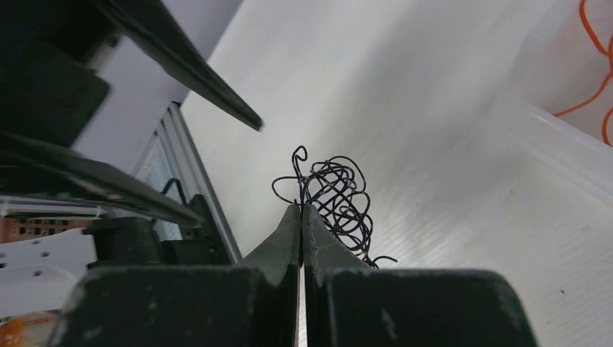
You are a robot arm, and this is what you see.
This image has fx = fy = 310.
Q: Along the viewing direction, how far away is the point at [480, 112]? Use millimetres. Just the number.
A: 236
Q: How far away does the point at [542, 230] sit from the point where this was shot? Use millimetres. Just the number.
A: 202
Q: Is it the point at [274, 48] or the point at [590, 313] that's farther from the camera?
A: point at [274, 48]
Q: Okay, the point at [156, 177] versus the point at [346, 97]: which one's closer to the camera?
A: point at [346, 97]
